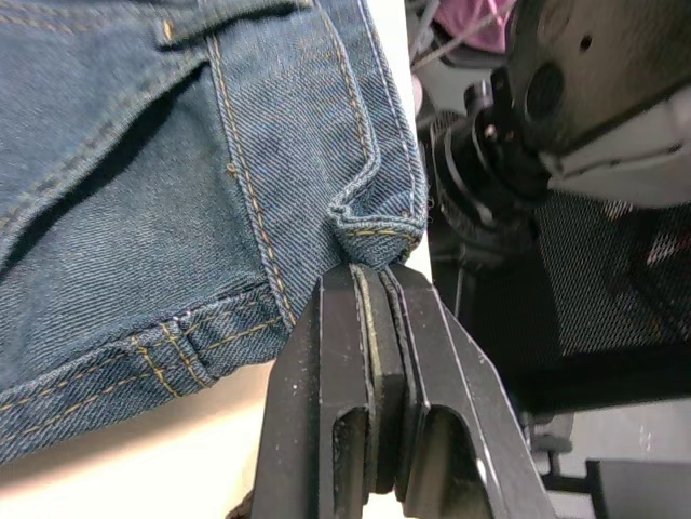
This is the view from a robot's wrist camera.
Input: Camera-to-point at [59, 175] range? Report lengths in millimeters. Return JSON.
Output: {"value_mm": 114}
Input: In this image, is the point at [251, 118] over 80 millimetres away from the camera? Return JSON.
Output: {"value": true}
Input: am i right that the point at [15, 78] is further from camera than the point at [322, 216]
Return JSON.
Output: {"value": true}
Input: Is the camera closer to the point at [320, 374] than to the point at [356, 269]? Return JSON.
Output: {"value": true}
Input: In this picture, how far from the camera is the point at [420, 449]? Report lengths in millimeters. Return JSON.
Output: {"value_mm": 60}
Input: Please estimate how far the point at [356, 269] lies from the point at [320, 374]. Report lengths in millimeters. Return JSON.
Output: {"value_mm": 28}
